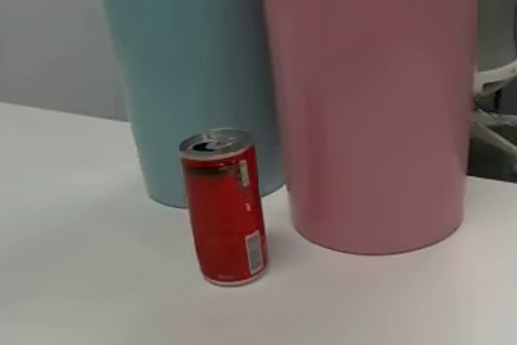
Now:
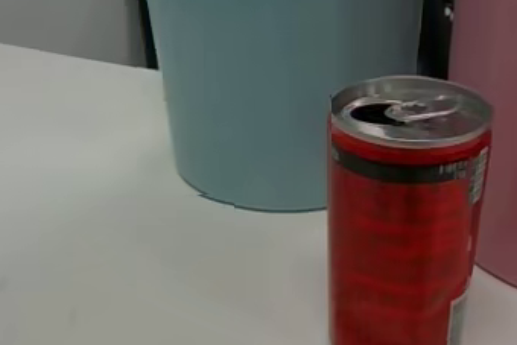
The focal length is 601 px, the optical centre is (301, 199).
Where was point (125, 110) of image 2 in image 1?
[121, 153]
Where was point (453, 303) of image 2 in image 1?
[247, 237]
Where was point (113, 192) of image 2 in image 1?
[105, 201]
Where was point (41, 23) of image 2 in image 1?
[81, 86]
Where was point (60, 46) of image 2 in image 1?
[96, 105]
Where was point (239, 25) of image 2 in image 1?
[164, 102]
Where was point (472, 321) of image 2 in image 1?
[283, 258]
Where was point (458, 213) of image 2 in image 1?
[235, 190]
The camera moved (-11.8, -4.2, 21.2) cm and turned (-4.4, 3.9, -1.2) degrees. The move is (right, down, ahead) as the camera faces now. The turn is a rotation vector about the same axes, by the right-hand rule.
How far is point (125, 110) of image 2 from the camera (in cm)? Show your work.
Match in image 1: (121, 153)
Lens distortion: small
Without the rotation = (121, 153) rotated by (4.4, -3.9, 1.2) degrees = (75, 100)
Disparity in x = 75 - 125 = -50 px
Pixels from centre = 75 - 301 = -226 px
Depth = (focal length × move right - pixels from centre × move ahead) / disparity = (601 × (-11.8) - (-226) × 21.2) / (-50) = (-7091.8 - (-4791.2)) / (-50) = -2300.6 / (-50) = 46.0 cm
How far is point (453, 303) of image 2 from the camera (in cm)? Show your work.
Match in image 1: (247, 237)
Lens distortion: small
Without the rotation = (247, 237) rotated by (4.4, -3.9, 1.2) degrees = (205, 189)
Disparity in x = 205 - 453 = -248 px
Pixels from centre = 205 - 301 = -96 px
Depth = (focal length × move right - pixels from centre × move ahead) / disparity = (601 × (-11.8) - (-96) × 21.2) / (-248) = (-7091.8 - (-2035.2)) / (-248) = -5056.6 / (-248) = 20.4 cm
